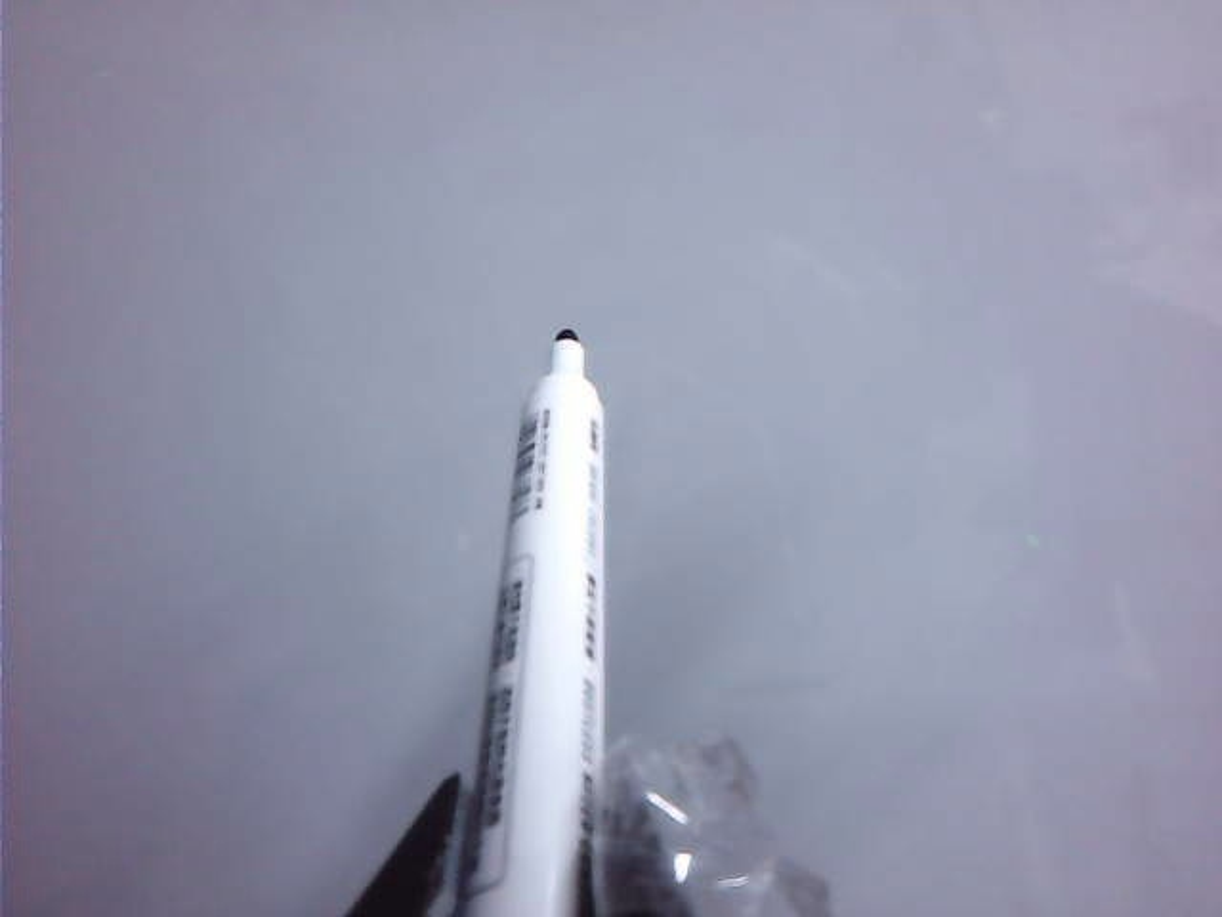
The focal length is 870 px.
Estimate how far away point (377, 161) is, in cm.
30.6
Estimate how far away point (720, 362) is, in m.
0.276
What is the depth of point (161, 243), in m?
0.330
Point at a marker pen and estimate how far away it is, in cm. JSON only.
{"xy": [541, 631], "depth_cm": 10.2}
